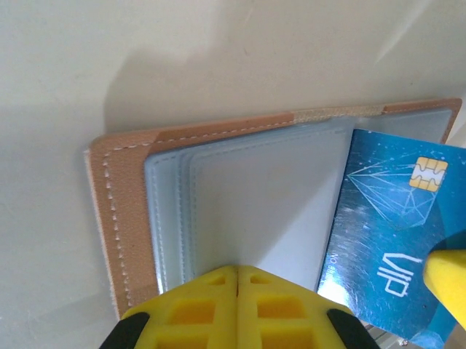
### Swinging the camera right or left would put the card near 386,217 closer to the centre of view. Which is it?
right

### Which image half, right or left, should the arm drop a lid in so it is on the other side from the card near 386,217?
left

